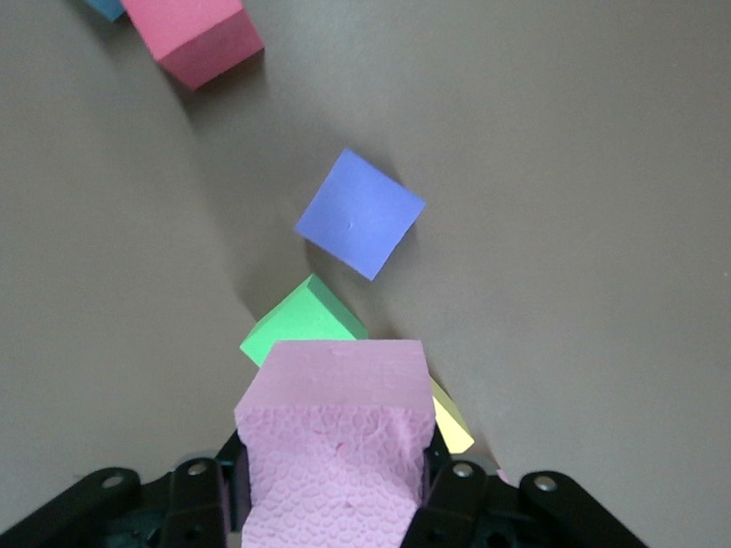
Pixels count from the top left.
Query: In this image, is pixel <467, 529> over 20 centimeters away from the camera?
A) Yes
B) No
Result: B)
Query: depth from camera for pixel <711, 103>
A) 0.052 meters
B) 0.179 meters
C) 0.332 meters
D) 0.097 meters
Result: C)
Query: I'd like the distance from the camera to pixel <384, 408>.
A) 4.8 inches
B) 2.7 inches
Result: A)
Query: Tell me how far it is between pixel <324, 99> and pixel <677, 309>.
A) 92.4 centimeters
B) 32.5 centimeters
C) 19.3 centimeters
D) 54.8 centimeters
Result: B)
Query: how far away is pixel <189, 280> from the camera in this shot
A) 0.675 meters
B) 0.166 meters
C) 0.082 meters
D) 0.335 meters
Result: D)
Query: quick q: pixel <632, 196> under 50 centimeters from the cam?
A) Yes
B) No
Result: A)
